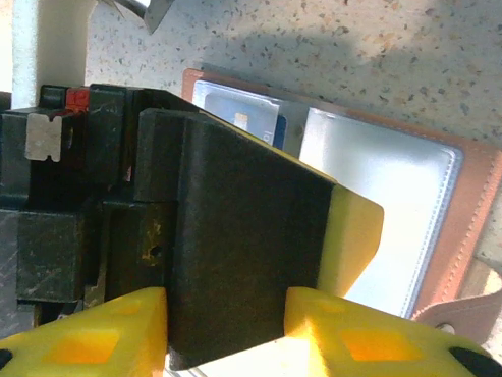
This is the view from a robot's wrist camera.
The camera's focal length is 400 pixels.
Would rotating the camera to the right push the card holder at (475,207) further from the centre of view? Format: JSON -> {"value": "no"}
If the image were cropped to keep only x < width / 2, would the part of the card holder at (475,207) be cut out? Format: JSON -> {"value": "yes"}
